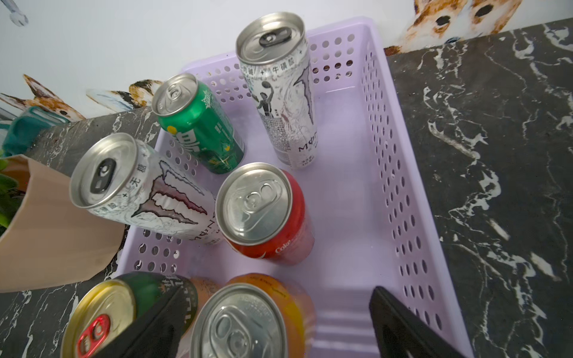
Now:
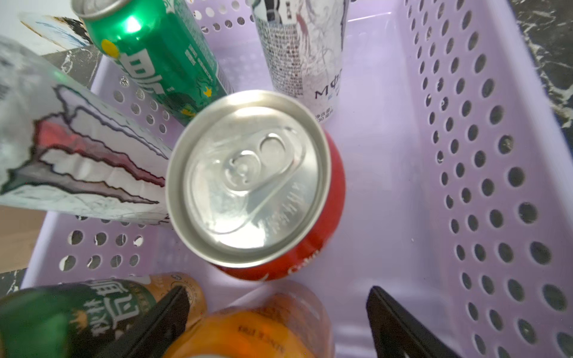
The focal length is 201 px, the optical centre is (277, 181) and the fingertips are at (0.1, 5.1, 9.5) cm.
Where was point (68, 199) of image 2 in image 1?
[156, 220]
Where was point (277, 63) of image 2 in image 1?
[272, 133]
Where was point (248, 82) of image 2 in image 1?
[254, 131]
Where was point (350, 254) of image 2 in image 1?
[327, 259]
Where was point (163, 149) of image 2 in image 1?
[201, 189]
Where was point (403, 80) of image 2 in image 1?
[364, 132]
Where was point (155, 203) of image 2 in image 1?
[196, 223]
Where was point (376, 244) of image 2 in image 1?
[345, 251]
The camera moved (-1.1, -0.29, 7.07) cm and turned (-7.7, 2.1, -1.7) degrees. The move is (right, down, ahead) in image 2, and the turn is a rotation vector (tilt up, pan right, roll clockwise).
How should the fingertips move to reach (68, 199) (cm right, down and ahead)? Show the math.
In image 1: (156, 220)
Lens distortion: small
With the camera's turn undone = (156, 220) rotated by (7.7, -2.1, 1.7) degrees = (147, 189)
Disparity in x = 147 - 68 = 79 px
Pixels from centre = 147 - 277 = -130 px
Depth = (focal length * move right - pixels from centre * move ahead) / disparity = (201 * (-1.1) - (-130) * 7.07) / 79 = (-221.1 - (-919.1)) / 79 = 698 / 79 = 8.8 cm
Right of the camera = (x - centre x) * depth / focal length = (68 - 277) * 8.8 / 201 = -9.2 cm
Down from the camera = (y - centre y) * depth / focal length = (199 - 181) * 8.8 / 201 = 0.8 cm
Offset = (right, down, depth) - fingertips = (-9.2, 0.8, 8.8) - (0.1, 5.1, 9.5) = (-9.3, -4.3, -0.7) cm
Between the fingers? no
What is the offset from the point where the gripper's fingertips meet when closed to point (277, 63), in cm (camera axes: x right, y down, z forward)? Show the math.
In image 1: (272, 133)
Lens distortion: small
With the camera's turn undone = (272, 133) rotated by (7.7, -2.1, 1.7) degrees = (266, 103)
Disparity in y = 103 - 63 = 40 px
Pixels from centre = 103 - 181 = -78 px
Depth = (focal length * move down - pixels from centre * move ahead) / disparity = (201 * (-0.29) - (-78) * 7.07) / 40 = (-58.29 - (-551.46)) / 40 = 493.17 / 40 = 12.3 cm
Right of the camera ~ 0.0 cm
Down from the camera ~ -6.8 cm
Offset = (right, down, depth) - fingertips = (0.0, -6.8, 12.3) - (0.1, 5.1, 9.5) = (-0.1, -11.9, 2.8) cm
Between the fingers? no
